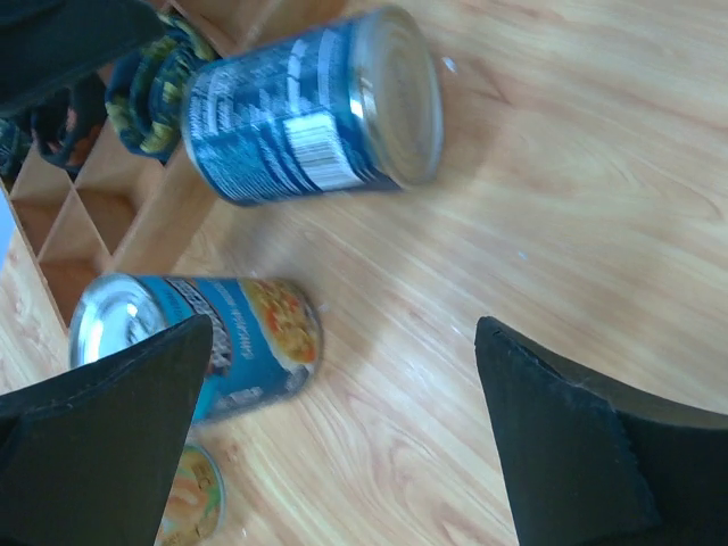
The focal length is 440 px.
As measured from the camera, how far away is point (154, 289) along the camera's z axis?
0.212 meters

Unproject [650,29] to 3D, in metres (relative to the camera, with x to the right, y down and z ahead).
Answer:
(0.129, -0.108, 0.196)

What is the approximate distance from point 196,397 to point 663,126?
218 millimetres

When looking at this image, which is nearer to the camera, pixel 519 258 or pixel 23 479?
pixel 23 479

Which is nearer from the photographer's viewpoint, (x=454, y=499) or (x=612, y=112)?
(x=612, y=112)

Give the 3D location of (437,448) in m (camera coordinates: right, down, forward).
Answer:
(0.042, 0.097, 0.240)

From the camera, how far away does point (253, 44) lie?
0.260 meters

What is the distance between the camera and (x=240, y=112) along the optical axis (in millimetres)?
211

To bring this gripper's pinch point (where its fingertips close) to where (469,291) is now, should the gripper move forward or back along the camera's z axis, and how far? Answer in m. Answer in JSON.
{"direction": "forward", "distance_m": 0.085}

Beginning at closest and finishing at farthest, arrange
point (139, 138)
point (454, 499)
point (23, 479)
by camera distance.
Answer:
point (23, 479) < point (454, 499) < point (139, 138)

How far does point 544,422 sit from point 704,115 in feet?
0.555

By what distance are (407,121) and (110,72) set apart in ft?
0.851

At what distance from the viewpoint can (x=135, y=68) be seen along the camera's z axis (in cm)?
30.6

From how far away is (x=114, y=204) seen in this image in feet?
1.210

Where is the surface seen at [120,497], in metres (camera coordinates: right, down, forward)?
(-0.053, 0.050, 0.096)

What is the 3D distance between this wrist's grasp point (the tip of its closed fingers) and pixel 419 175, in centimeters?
10.3

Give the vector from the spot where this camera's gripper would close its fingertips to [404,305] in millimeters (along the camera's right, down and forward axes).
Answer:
(31, 1, 105)

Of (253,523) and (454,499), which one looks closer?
(454,499)

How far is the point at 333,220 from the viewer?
281 millimetres

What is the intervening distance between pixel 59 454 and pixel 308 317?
199mm

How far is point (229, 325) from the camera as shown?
0.227 meters

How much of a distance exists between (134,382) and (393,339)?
170 millimetres

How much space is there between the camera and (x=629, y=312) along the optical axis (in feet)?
0.644

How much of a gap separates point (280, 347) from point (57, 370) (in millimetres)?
344

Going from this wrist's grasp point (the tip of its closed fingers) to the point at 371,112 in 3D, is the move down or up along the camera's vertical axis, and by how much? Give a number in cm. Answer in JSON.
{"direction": "up", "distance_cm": 8.5}

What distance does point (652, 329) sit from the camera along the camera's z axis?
0.628ft

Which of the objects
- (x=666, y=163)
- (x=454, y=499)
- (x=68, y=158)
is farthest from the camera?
(x=68, y=158)
